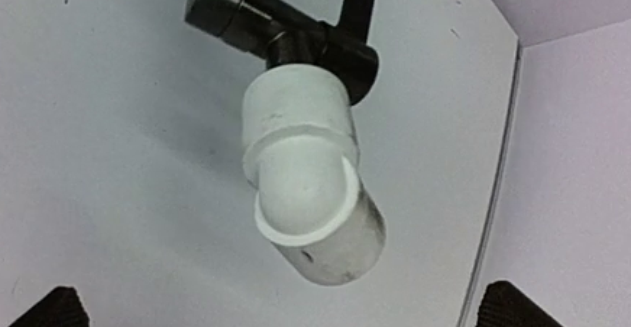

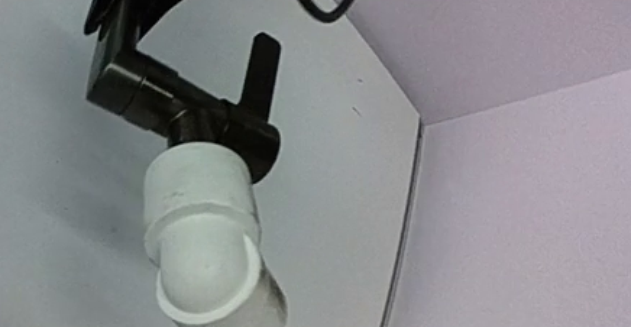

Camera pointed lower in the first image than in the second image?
yes
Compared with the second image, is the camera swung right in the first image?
no
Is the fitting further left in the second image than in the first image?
yes
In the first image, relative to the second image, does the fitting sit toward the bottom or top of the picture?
top
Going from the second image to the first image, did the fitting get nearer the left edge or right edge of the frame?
right edge
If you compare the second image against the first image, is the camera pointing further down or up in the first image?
down
